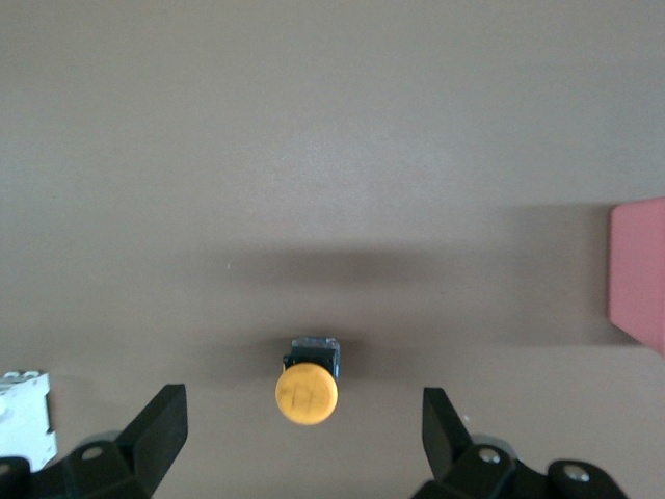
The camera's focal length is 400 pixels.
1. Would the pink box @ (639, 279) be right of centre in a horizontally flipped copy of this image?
No
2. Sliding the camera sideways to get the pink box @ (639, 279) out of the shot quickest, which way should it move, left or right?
Left
